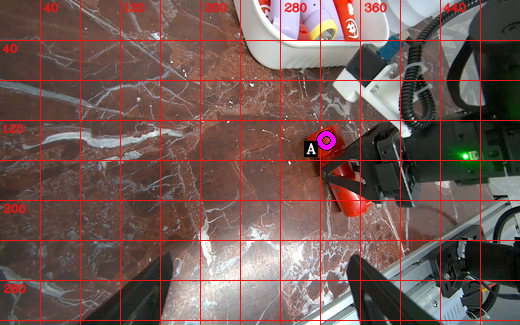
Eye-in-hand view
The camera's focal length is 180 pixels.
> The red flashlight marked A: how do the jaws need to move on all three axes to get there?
9.3 centimeters to the right / 0.0 centimeters up / 17.1 centimeters forward
